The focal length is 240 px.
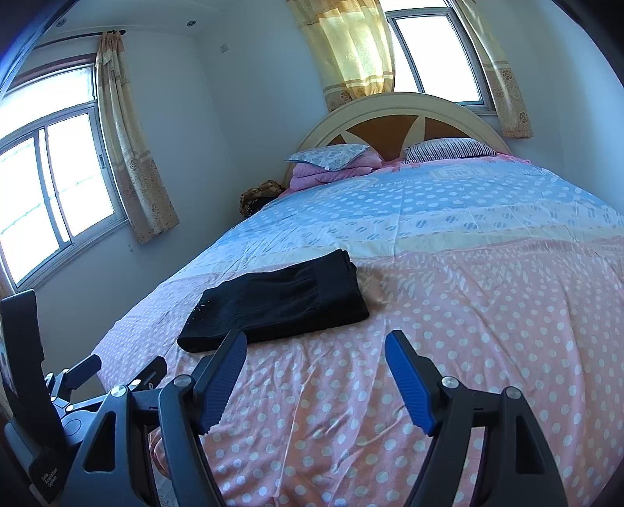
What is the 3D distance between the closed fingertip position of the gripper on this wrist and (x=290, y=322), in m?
0.182

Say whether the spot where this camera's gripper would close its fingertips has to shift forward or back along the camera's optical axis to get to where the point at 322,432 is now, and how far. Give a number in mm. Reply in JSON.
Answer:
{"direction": "forward", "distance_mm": 47}

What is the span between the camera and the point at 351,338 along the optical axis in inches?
10.90

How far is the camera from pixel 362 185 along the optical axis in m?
1.065

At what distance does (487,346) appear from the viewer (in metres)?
0.180

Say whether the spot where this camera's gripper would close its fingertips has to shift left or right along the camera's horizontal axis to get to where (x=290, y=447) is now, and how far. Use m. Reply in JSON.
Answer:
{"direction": "left", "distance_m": 0.023}

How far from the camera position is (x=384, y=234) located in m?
0.506

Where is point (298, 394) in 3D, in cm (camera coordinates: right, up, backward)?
(-1.6, -13.0, -22.2)

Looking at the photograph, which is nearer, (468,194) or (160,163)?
(468,194)

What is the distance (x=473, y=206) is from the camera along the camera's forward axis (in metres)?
0.498

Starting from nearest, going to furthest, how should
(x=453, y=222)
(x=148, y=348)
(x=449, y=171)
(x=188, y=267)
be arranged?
(x=148, y=348)
(x=453, y=222)
(x=188, y=267)
(x=449, y=171)

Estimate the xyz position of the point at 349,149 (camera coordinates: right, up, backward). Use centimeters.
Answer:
(21.2, 71.9, -131.6)

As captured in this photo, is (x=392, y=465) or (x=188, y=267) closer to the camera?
(x=392, y=465)

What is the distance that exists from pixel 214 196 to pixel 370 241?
5.717 feet

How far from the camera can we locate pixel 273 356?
0.927 feet

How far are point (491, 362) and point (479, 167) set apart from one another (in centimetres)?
106.9

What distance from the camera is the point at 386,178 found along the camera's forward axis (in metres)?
1.071

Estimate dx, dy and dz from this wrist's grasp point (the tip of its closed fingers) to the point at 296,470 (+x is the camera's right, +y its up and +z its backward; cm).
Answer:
(-1.6, -13.2, -1.5)

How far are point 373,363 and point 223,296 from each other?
285 mm

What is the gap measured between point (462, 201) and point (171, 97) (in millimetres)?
2199

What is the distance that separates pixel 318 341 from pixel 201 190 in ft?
6.042

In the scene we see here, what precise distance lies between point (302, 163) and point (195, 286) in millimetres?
1154

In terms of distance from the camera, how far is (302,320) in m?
0.304

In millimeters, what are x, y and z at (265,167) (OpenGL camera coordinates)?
(-446, 900, -1979)

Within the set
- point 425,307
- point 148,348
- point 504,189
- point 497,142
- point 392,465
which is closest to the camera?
point 392,465

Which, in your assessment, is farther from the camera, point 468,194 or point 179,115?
point 179,115

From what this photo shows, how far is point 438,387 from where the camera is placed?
0.069m
